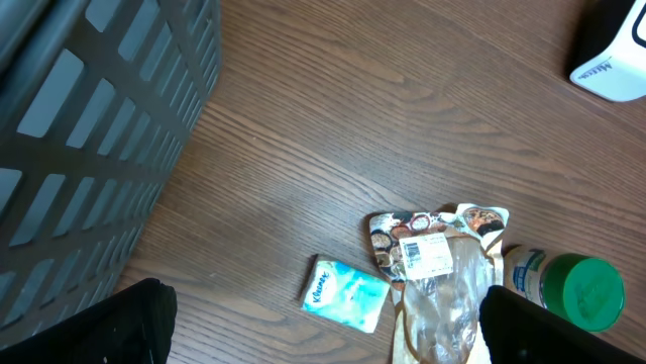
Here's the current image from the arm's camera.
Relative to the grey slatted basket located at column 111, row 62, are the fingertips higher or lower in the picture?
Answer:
In the picture, the fingertips appear lower than the grey slatted basket located at column 111, row 62.
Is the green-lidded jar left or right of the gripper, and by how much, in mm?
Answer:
For the green-lidded jar: 220mm right.
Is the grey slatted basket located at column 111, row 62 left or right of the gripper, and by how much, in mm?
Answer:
For the grey slatted basket: 81mm left.
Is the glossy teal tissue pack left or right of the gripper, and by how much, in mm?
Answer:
For the glossy teal tissue pack: 20mm right.
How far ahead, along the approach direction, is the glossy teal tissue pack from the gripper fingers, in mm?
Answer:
Looks like 161mm.
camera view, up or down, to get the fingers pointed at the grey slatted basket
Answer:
Head up to aim at the grey slatted basket.
